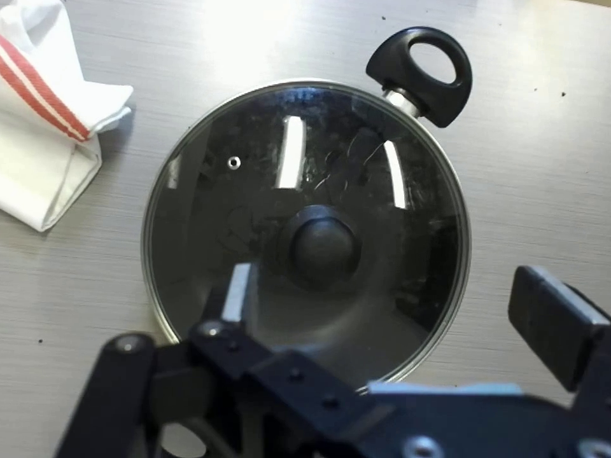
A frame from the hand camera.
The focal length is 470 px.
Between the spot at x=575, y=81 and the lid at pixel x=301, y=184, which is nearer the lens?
lid at pixel x=301, y=184
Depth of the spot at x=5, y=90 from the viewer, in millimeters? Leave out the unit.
360
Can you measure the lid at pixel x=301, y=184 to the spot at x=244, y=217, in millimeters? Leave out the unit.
47
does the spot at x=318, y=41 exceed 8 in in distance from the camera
yep
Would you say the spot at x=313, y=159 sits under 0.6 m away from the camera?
yep
